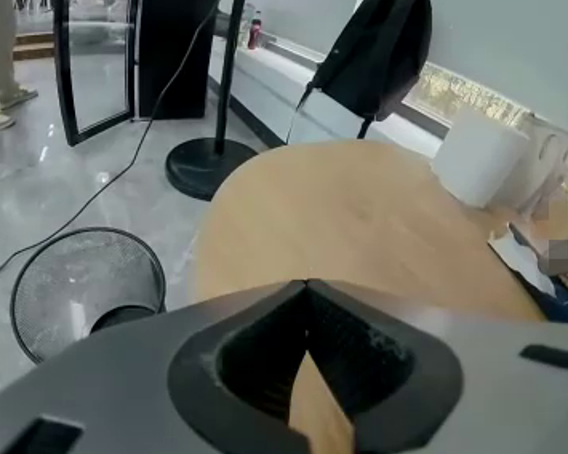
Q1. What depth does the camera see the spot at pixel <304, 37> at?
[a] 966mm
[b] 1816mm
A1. a

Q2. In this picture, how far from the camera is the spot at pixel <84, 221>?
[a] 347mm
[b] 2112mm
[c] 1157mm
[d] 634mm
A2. d

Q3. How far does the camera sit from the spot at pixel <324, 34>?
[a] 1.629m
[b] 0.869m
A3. b

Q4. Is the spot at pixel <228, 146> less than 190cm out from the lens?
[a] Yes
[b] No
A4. a

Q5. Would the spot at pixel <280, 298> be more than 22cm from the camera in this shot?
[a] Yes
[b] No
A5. b

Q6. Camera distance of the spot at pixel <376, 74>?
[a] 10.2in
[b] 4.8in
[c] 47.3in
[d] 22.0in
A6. d

